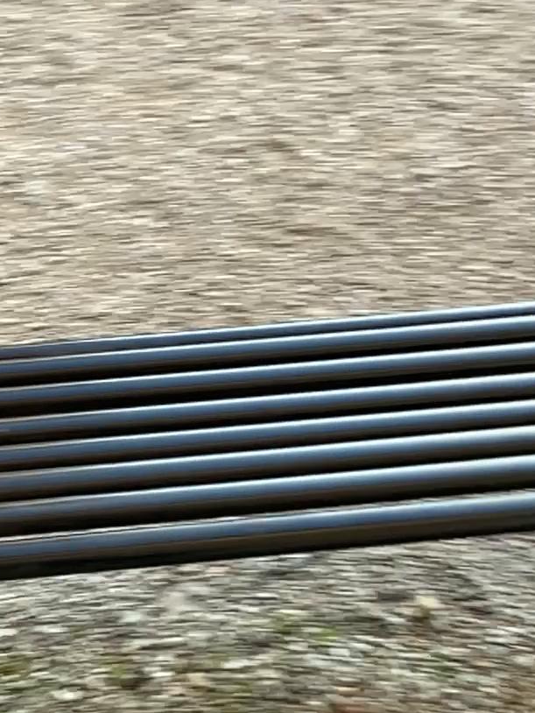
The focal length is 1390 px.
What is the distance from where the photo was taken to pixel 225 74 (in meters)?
4.22

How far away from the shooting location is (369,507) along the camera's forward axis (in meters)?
1.70

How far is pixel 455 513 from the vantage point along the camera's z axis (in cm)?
169

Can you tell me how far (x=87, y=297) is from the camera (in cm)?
312

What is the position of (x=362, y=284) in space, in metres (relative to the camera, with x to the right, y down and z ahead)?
(0.21, -0.16, 3.13)

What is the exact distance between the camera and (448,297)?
310 cm

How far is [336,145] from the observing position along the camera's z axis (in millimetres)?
3768

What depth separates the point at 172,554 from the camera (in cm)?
164

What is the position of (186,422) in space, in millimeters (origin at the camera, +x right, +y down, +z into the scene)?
(-110, 89, 1867)

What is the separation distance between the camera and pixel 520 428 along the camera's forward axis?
182 centimetres

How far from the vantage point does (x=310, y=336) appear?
2100 millimetres
